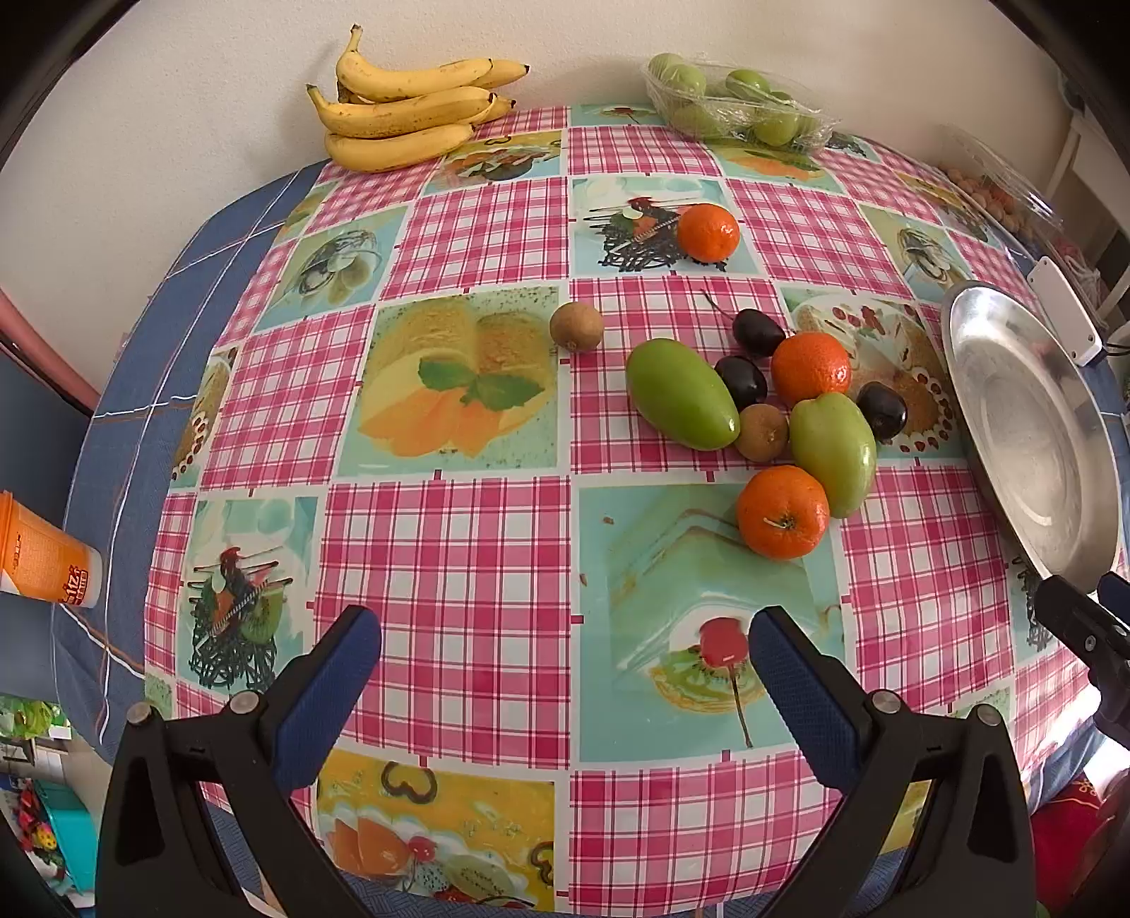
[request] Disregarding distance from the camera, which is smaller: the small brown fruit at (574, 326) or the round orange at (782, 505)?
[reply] small brown fruit
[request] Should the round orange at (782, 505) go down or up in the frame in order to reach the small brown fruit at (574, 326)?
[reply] up
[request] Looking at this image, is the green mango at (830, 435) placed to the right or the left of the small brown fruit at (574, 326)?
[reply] right
